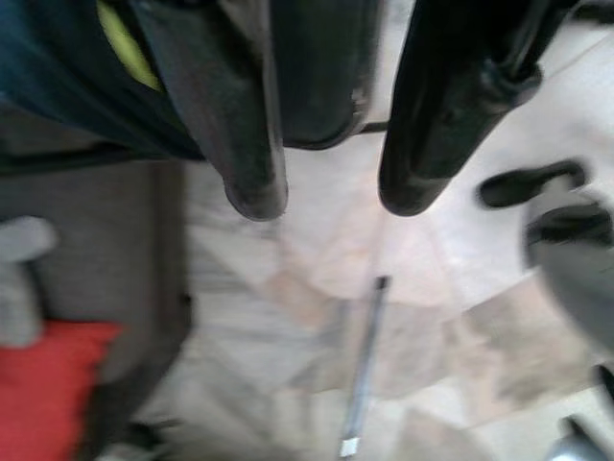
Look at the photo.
Operator: I'd like to know the distance between point column 403, row 279 and point column 408, row 400. (in millimetres) Use a full sentence.
Robot: Point column 403, row 279 and point column 408, row 400 sit about 348 mm from each other.
Operator: From this vantage point, how far off is point column 400, row 290? (in millimetres) Use a full sentence.
Robot: In camera coordinates, point column 400, row 290 has a depth of 860 mm.
Operator: So how far is point column 429, row 241 from point column 400, row 290? (in millimetres) Use a full sentence.
Robot: distance from point column 429, row 241 to point column 400, row 290 is roughly 135 mm
Operator: Point column 153, row 375 is how far from the camera? (in millimetres) Use a full sentence.
Robot: The distance between the lens and point column 153, row 375 is 907 mm.
Operator: Compute the depth of point column 408, row 400 in camera coordinates. (in millimetres) Use a full sentence.
Robot: Along the camera's viewing axis, point column 408, row 400 is 972 mm out.
Operator: Taking depth into account, what's the distance between point column 155, row 370 and point column 156, row 314? (in millimetres) Use a full sentence.
Robot: A string stretched from point column 155, row 370 to point column 156, row 314 would measure 161 mm.
Operator: Can you tell how far point column 156, row 314 is from the camera? (in millimetres) Use a full sentence.
Robot: In this image, the depth of point column 156, row 314 is roughly 852 mm.
